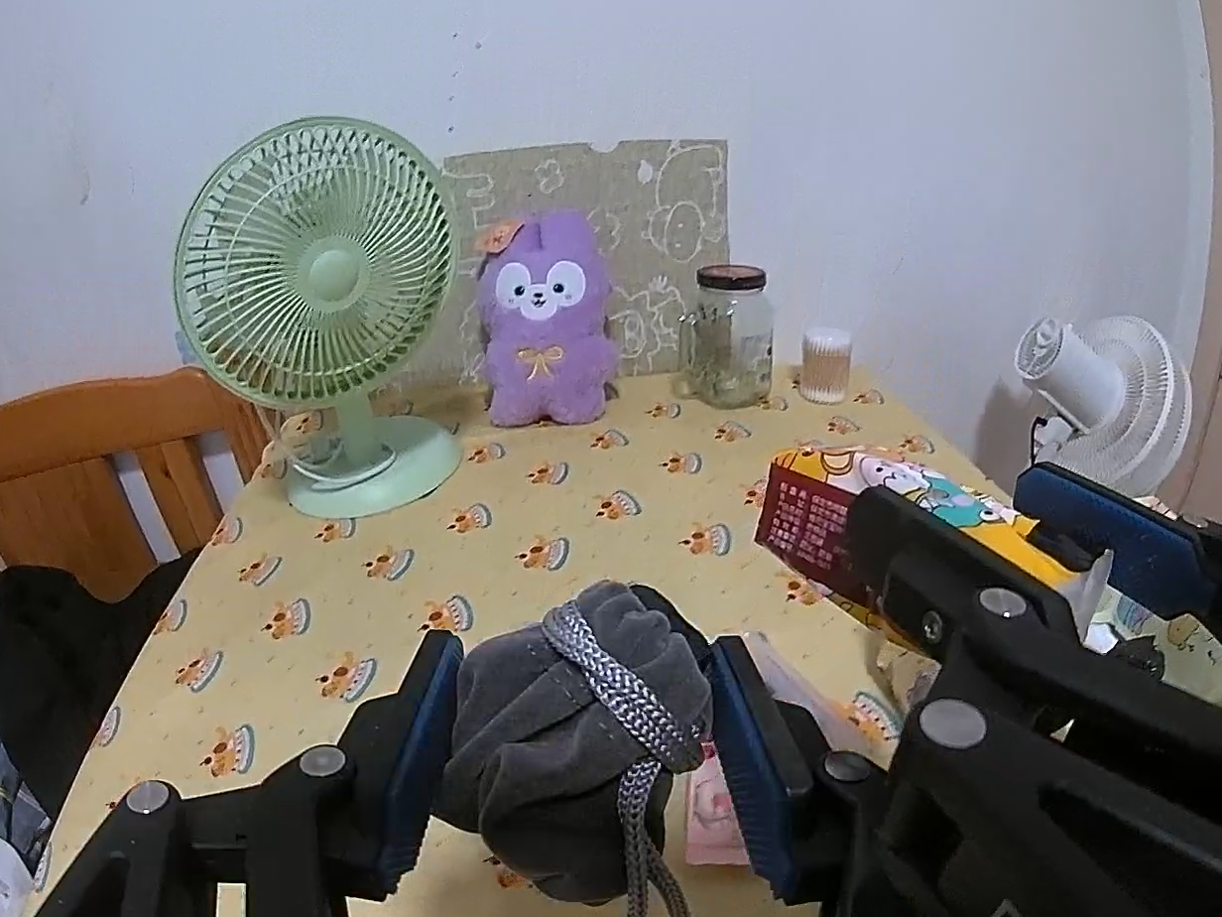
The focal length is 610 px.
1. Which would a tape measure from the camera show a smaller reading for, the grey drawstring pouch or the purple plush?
The grey drawstring pouch
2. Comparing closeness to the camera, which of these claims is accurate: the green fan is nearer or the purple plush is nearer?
The green fan is nearer
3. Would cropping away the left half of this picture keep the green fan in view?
No
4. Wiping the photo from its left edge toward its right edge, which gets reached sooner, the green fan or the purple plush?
The green fan
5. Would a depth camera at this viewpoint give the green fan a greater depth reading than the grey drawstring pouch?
Yes
